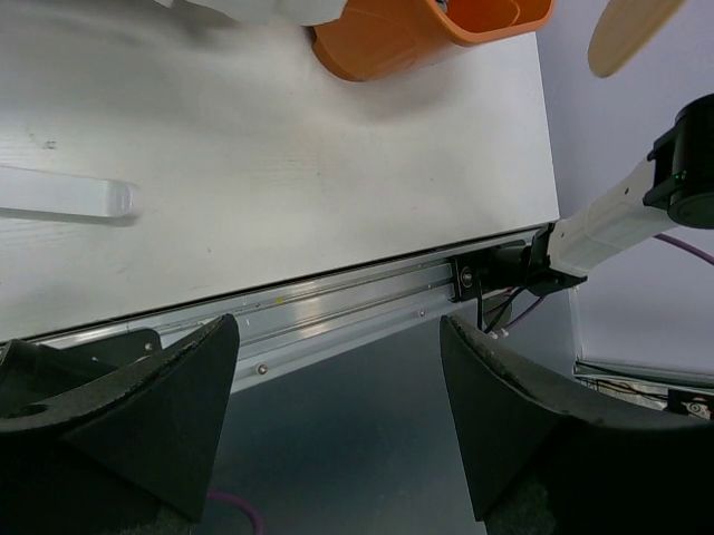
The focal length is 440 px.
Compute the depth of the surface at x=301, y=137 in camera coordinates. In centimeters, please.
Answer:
Roughly 47.6 cm
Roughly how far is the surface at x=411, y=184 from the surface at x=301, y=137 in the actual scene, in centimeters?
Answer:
Roughly 17.6 cm
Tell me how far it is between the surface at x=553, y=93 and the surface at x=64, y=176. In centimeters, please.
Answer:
Roughly 87.6 cm
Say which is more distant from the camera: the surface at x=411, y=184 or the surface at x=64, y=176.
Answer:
The surface at x=411, y=184
